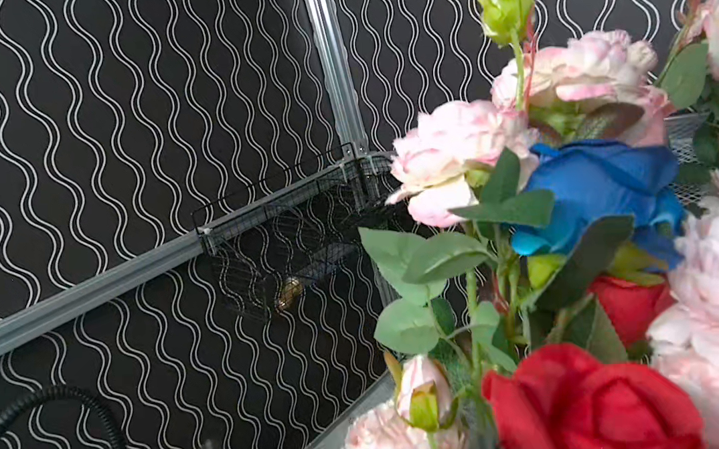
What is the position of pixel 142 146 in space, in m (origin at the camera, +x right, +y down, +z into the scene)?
(-0.308, -0.105, 0.625)

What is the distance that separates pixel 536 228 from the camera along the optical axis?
0.587ft

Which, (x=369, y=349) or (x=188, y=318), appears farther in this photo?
(x=369, y=349)

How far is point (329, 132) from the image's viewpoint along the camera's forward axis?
0.875 meters

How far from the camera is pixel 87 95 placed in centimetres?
57.2

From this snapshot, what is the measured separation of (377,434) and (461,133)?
0.136 metres

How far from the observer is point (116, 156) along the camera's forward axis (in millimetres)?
601

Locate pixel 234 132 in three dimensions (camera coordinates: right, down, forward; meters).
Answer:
(-0.206, -0.142, 0.724)

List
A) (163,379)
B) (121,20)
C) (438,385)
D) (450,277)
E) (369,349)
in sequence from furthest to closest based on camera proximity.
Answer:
1. (369,349)
2. (163,379)
3. (121,20)
4. (450,277)
5. (438,385)

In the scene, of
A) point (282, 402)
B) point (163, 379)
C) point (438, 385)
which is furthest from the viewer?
point (282, 402)

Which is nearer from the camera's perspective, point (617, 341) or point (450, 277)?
point (617, 341)

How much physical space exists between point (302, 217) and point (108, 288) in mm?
342

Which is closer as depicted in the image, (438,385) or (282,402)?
(438,385)

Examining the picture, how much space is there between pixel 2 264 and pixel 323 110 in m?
0.551

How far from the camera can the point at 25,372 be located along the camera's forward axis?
54.7cm

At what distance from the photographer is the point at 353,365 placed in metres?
0.940

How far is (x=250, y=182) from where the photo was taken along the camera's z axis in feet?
2.466

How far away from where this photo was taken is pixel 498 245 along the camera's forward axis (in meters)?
0.191

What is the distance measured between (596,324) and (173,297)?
0.613m

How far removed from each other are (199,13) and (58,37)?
0.657ft

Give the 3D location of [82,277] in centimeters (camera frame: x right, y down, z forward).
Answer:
(-36.4, 6.4, 58.3)

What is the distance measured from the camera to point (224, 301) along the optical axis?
2.385 feet

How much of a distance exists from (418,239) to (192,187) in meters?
0.546
